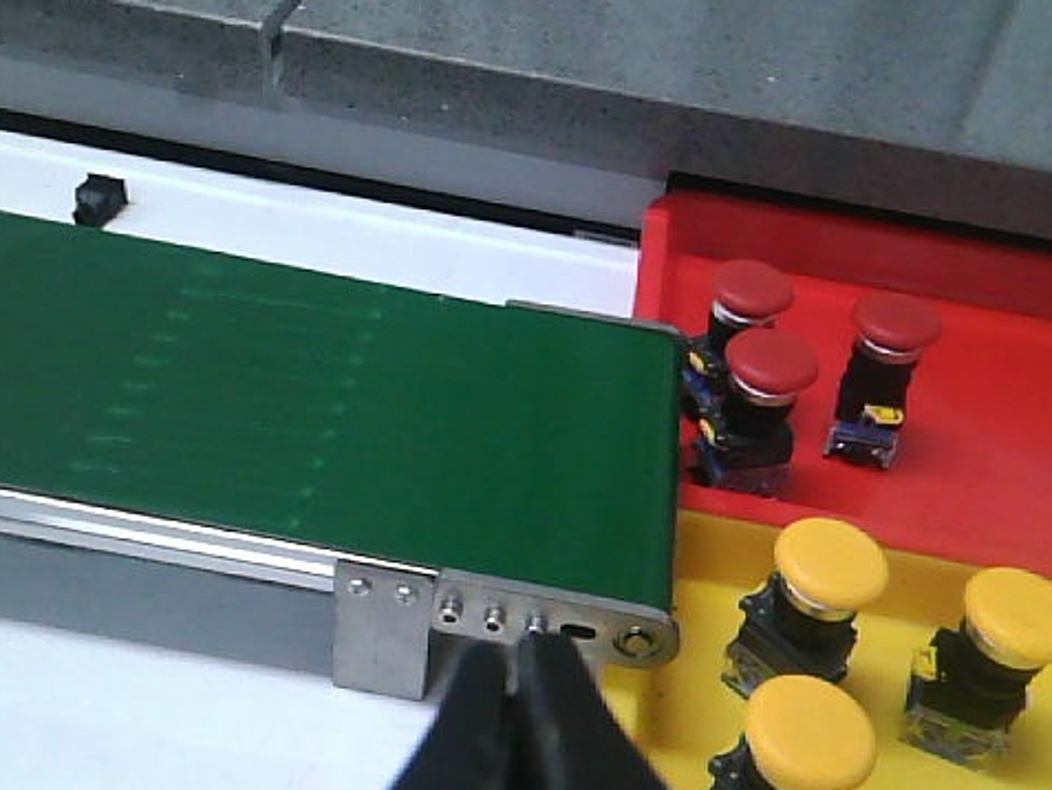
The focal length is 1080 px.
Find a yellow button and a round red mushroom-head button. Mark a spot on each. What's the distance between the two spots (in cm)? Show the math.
Yellow button: at (810, 733), depth ≈ 30.9 cm
Round red mushroom-head button: at (770, 363), depth ≈ 43.7 cm
Difference in the image plane ≈ 11.4 cm
Depth difference = 43.7 - 30.9 = 12.8 cm
Distance = √(difference in the image plane² + depth difference²) = √(11.4² + 12.8²) = 17.1 cm
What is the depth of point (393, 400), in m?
0.407
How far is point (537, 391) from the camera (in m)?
0.420
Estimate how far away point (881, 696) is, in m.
0.415
